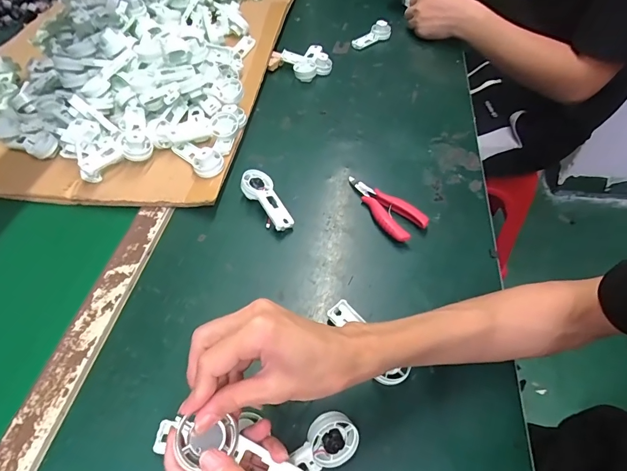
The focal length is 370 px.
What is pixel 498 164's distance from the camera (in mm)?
862

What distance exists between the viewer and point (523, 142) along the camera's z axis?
79.3cm

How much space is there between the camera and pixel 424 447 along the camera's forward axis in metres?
0.32

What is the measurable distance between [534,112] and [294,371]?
744 mm

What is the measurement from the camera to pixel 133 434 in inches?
12.67

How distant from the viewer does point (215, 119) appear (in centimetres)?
52.3

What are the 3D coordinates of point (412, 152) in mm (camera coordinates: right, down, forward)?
(146, -122, 550)

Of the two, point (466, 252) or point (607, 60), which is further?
point (607, 60)

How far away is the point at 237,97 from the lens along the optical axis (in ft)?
1.79

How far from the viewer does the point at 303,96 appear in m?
0.63

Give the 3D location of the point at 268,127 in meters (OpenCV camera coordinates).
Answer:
(-0.070, -0.169, 0.587)

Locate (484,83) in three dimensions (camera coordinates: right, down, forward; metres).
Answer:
(0.388, -0.344, 0.852)

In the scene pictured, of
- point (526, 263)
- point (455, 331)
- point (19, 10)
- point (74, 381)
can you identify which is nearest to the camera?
point (455, 331)

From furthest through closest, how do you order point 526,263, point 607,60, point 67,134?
point 526,263 > point 607,60 > point 67,134

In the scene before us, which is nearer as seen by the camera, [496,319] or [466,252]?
[496,319]

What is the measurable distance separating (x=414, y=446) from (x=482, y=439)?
0.192ft

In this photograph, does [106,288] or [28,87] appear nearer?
[106,288]

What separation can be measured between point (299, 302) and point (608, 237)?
4.372 ft

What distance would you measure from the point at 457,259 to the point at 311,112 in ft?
1.05

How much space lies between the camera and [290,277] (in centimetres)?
42.2

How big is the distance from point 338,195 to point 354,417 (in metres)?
0.27

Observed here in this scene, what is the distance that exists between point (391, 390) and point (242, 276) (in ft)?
0.63

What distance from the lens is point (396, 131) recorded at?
0.58 m
